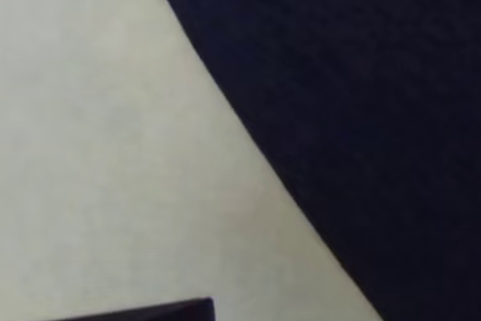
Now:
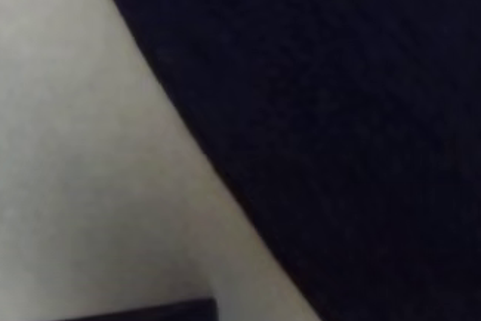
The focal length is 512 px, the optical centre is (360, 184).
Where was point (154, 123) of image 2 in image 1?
[295, 235]
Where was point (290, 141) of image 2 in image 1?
[384, 241]
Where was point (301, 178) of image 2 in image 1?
[393, 265]
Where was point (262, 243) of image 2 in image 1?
[371, 310]
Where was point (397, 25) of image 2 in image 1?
[445, 157]
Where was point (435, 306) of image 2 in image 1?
out of view
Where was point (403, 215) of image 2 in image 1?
[467, 285]
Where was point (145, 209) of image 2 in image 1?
[292, 291]
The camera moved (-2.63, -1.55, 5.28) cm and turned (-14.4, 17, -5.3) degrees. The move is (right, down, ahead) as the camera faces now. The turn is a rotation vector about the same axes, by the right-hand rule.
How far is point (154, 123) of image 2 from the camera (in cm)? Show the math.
Same point in image 1: (295, 235)
Lens distortion: too large to triangulate
Depth ~ 10.2 cm
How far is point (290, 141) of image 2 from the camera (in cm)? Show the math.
Same point in image 1: (384, 241)
Lens distortion: small
Corrected for the turn = (384, 241) rotated by (14.4, -17, 5.3) degrees = (229, 105)
Shift in x = 229 - 290 = -61 px
Pixels from centre = 229 - 360 = -131 px
Depth = (focal length * move right - pixels from centre * move ahead) / shift = (512 * (-2.63) - (-131) * 5.28) / (-61) = (-1346.56 - (-691.68)) / (-61) = -654.88 / (-61) = 10.7 cm
